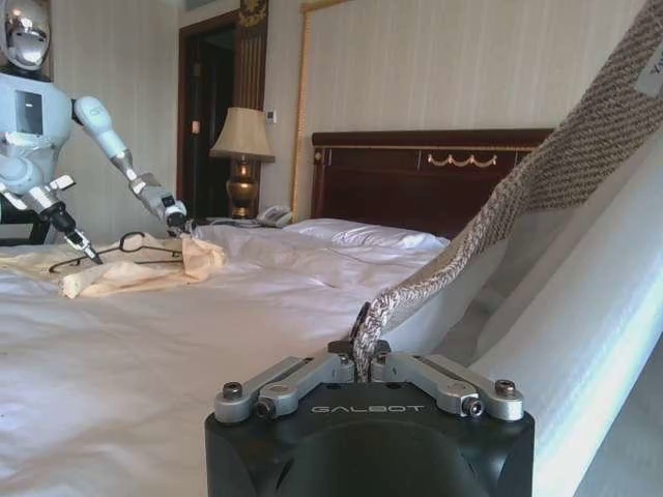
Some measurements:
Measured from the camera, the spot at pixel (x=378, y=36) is 2.28 m away.
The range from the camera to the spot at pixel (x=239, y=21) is 2.98 m.
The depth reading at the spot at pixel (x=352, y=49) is 2.40 m.
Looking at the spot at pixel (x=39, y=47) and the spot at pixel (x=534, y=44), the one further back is the spot at pixel (x=534, y=44).
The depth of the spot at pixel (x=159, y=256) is 1.28 m.
